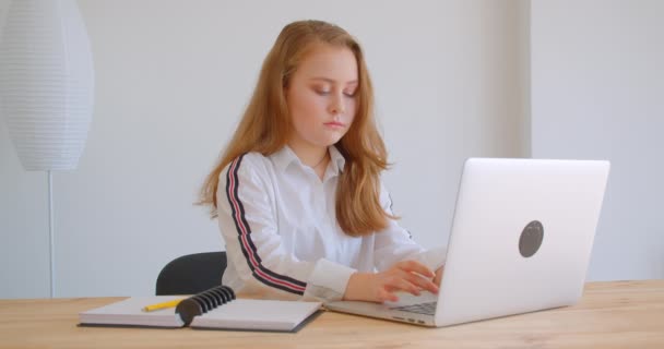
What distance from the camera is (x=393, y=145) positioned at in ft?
10.7

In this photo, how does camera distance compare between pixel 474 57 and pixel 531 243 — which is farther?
pixel 474 57

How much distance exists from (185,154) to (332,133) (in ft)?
5.23

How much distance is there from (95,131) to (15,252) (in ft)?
1.95

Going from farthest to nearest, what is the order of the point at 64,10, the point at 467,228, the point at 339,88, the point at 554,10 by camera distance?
1. the point at 554,10
2. the point at 64,10
3. the point at 339,88
4. the point at 467,228

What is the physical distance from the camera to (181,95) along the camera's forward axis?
10.1ft

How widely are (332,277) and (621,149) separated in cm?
238

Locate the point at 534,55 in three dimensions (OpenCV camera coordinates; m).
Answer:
(0.90, -0.53, 3.20)

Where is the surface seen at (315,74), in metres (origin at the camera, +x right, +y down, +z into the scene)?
(-0.04, -0.23, 1.65)

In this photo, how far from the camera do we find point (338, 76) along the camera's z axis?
1630 mm

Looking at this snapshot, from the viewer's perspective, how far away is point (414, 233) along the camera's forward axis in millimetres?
3279

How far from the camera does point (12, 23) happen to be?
2580 millimetres

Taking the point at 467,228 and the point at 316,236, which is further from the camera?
the point at 316,236

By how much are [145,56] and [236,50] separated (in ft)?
1.25

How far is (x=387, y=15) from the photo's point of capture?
3250 millimetres

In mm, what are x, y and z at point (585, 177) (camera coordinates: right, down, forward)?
(384, 4, 1094)

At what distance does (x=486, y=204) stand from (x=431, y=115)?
2358 millimetres

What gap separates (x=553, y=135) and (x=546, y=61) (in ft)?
1.08

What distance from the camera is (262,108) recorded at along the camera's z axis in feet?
5.63

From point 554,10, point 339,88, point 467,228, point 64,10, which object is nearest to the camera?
point 467,228

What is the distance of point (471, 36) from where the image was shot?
331 centimetres

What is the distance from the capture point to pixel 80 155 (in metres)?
2.76

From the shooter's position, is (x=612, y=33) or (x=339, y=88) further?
(x=612, y=33)
